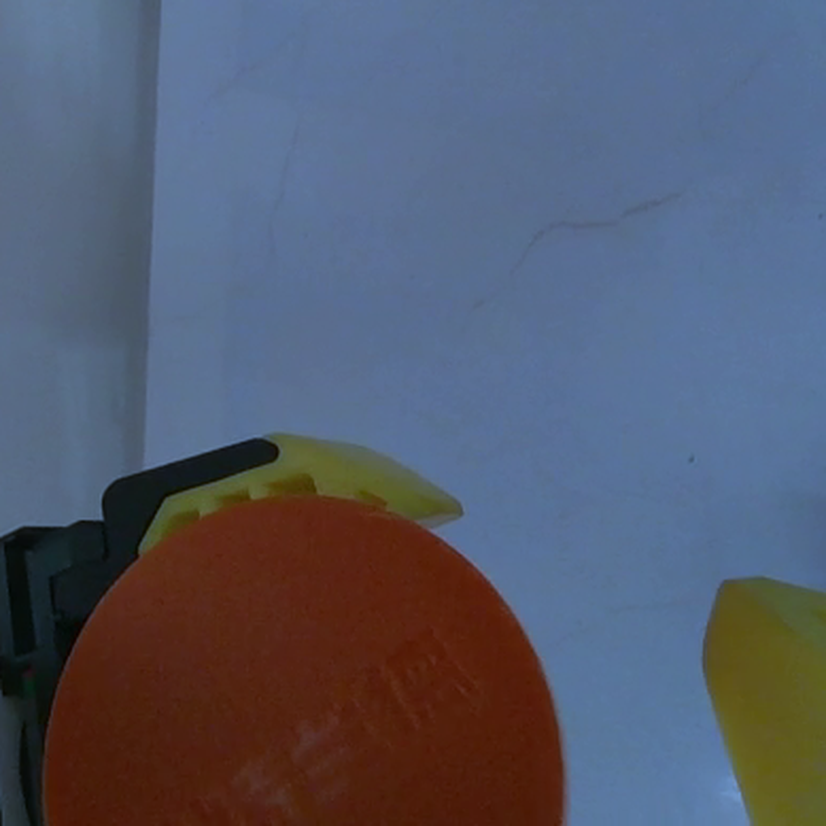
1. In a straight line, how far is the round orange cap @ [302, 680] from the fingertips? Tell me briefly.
Close to 1.0 centimeters.
